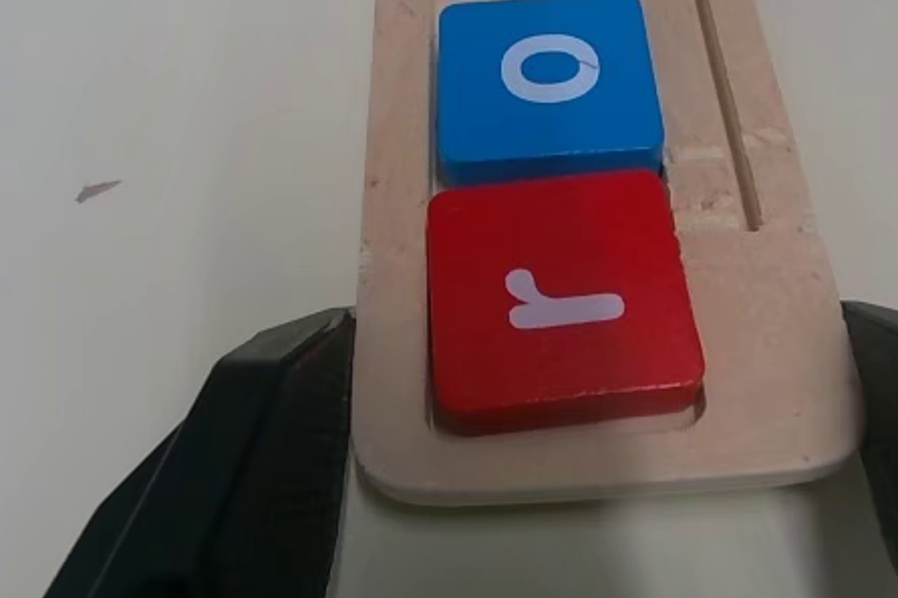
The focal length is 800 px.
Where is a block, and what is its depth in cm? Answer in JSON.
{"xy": [548, 93], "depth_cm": 11.2}
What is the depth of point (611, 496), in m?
0.091
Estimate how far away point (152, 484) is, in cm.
6.7
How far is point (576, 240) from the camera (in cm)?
9.9
